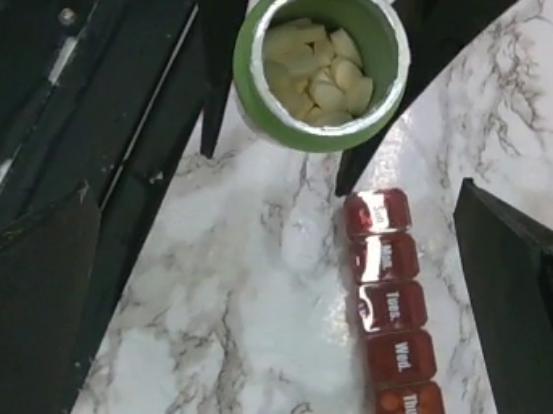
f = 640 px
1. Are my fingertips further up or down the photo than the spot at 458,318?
Up.
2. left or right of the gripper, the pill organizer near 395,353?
Right.
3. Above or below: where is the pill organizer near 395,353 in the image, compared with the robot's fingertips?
Below.
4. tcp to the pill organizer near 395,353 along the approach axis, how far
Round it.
~5 cm.
